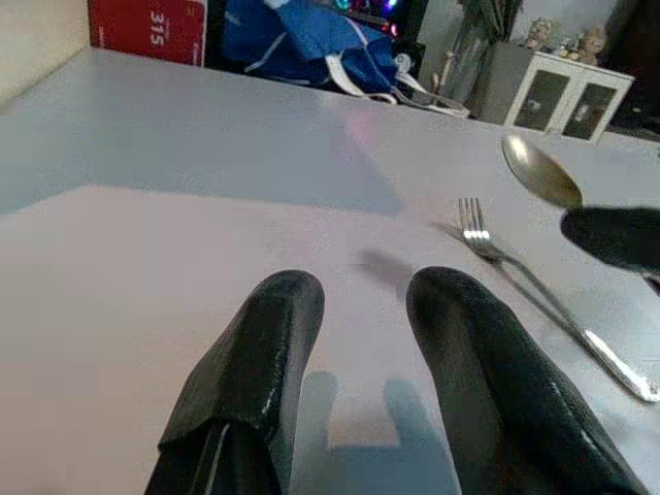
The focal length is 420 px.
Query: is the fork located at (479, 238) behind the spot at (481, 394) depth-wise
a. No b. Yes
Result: b
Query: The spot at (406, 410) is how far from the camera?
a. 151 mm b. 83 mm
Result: a
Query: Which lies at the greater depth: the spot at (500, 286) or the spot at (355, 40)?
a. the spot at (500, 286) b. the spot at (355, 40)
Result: b
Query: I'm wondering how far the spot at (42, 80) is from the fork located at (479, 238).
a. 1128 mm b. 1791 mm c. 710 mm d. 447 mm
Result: d
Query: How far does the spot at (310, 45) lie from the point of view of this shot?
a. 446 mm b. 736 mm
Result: b
